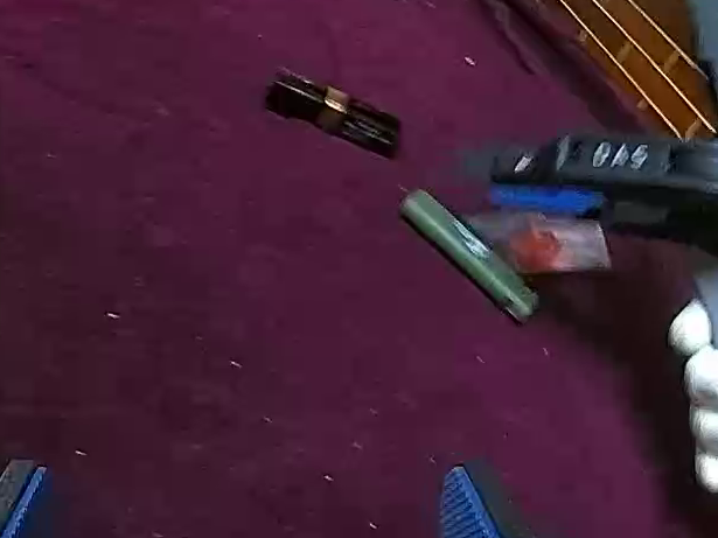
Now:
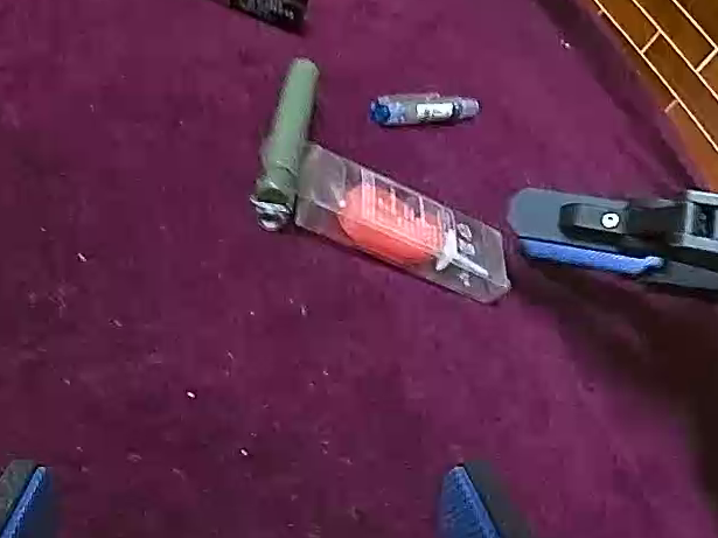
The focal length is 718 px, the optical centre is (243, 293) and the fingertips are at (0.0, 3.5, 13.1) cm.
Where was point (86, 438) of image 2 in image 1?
[248, 515]
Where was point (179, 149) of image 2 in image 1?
[305, 268]
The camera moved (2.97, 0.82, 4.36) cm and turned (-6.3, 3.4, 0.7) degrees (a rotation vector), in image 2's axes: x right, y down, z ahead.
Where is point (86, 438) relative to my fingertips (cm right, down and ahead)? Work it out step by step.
In image 1: (248, 515)
Lens distortion: small
Without the rotation = (248, 515) rotated by (6.3, -3.4, -0.7) degrees = (208, 431)
Parallax in x = 208 − 86 = 122 px
Pixels from centre = 208 − 243 = -35 px
Depth = (focal length × move right − pixels from centre × move ahead) / parallax = (718 × 2.97 − (-35) × 4.36) / 122 = (2132.46 − (-152.6)) / 122 = 2285.06 / 122 = 18.7 cm
Right of the camera ≈ -4.2 cm
Down from the camera ≈ 3.9 cm
From the fingertips = (right, down, depth) − fingertips = (-4.2, 3.9, 18.7) − (0.0, 3.5, 13.1) = (-4.2, 0.4, 5.6) cm
Would the fingertips close on that exact spot? no
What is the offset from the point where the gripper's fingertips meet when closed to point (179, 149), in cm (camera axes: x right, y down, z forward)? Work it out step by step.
In image 1: (305, 268)
Lens distortion: small
Without the rotation = (305, 268) rotated by (6.3, -3.4, -0.7) degrees = (262, 188)
Parallax in x = 262 − 179 = 83 px
Pixels from centre = 262 − 243 = 19 px
Depth = (focal length × move right − pixels from centre × move ahead) / parallax = (718 × 2.97 − 19 × 4.36) / 83 = (2132.46 − 82.84) / 83 = 2049.62 / 83 = 24.7 cm
Right of the camera = (x − centre x) × depth / focal length = (179 − 243) × 24.7 / 718 = -2.2 cm
Down from the camera = (y − centre y) × depth / focal length = (149 − 293) × 24.7 / 718 = -5.0 cm
From the fingertips = (right, down, depth) − fingertips = (-2.2, -5.0, 24.7) − (0.0, 3.5, 13.1) = (-2.2, -8.5, 11.6) cm
Would the fingertips close on that exact spot? no
